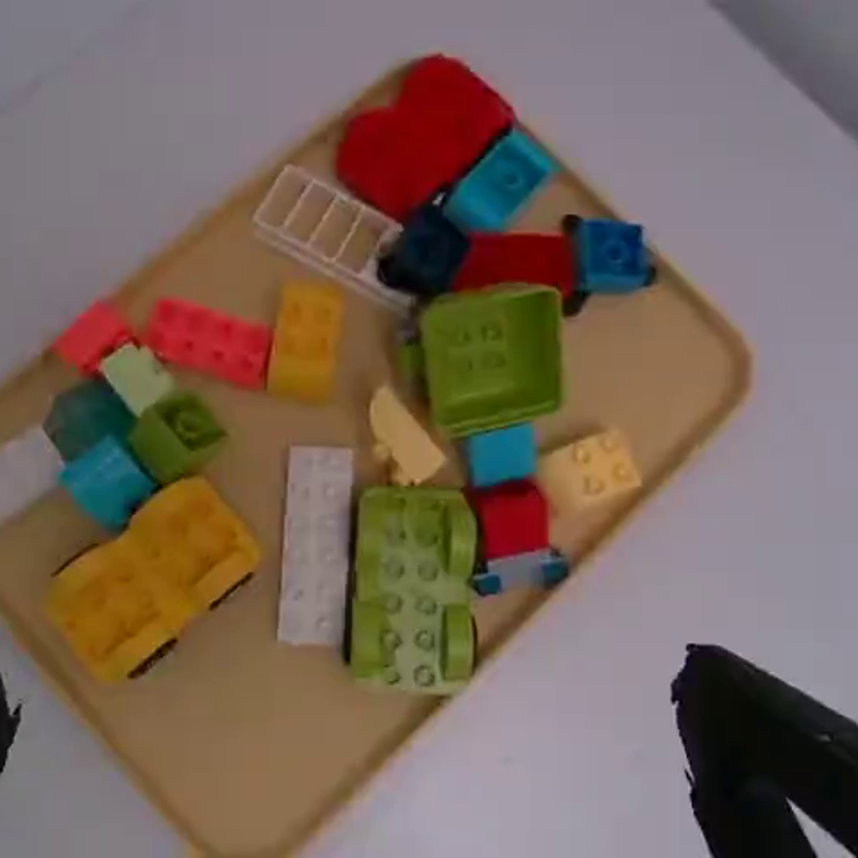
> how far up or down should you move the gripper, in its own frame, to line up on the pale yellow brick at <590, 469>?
3.8 inches down
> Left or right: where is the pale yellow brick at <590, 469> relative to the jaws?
Right
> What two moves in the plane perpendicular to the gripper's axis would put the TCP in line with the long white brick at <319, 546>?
0.5 inches left, 5.0 inches down
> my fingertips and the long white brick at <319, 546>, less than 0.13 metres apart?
No
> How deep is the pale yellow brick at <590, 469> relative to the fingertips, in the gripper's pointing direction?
Approx. 9.3 inches
